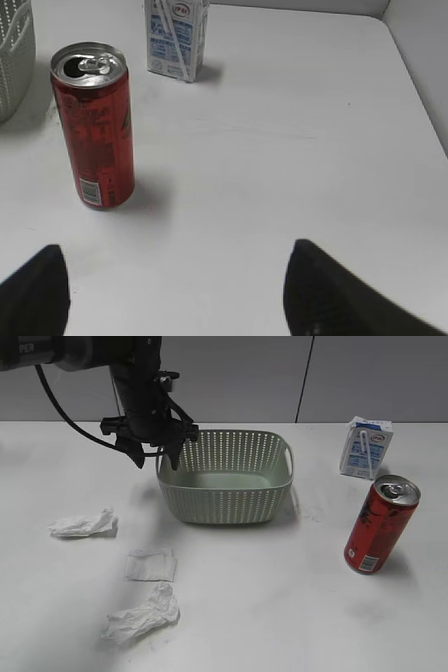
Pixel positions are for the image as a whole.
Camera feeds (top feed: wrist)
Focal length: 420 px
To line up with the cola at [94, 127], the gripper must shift left.
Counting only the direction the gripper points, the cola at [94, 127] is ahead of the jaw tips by 0.198 metres.
